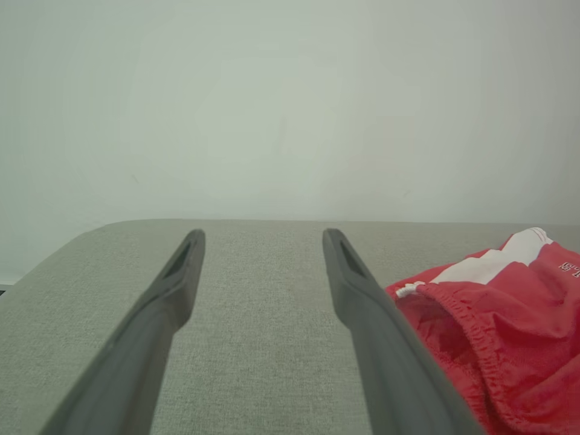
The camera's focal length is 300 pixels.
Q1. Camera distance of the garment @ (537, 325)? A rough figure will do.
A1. Roughly 0.23 m.

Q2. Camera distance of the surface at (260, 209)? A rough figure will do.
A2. Roughly 0.65 m.

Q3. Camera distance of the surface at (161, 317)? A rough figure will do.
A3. Roughly 0.07 m.

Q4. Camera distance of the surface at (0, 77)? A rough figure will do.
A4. Roughly 0.53 m.

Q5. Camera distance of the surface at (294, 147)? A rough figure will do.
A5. Roughly 0.60 m.

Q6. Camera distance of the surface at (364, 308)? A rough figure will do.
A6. Roughly 0.08 m.

